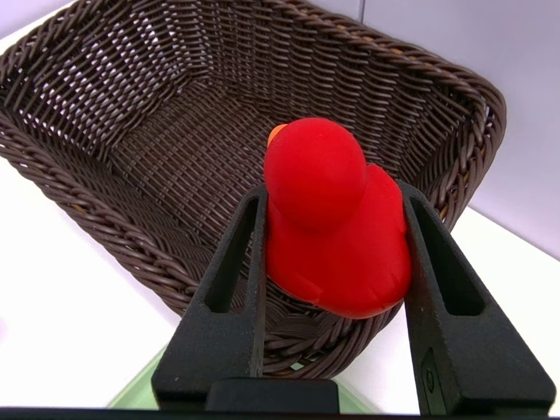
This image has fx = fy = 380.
> Estimate the distance between the camera and pixel (546,81). In cm, please. Say it as you would aloud.
nineteen centimetres
> In this image, which is closer: pixel (529,338) or pixel (334,342)?
pixel (334,342)
> How far does pixel (206,381) lie from the point of view of this shot (cm)? Say it as you would aloud.
six centimetres
> Pixel (332,81) — depth (cm)? Say it as you would aloud.
twenty-seven centimetres
> What is the distance between pixel (289,26) and pixel (529,338), measured point to point (cm)? Say it as you would aloud.
twenty-six centimetres
> Please report the distance between the lens and pixel (289,26). In cm, please. Say it as you would aloud.
twenty-seven centimetres
> Can you tell how far pixel (374,131) is from the camera (cm)? Say it as you would aloud.
twenty-eight centimetres
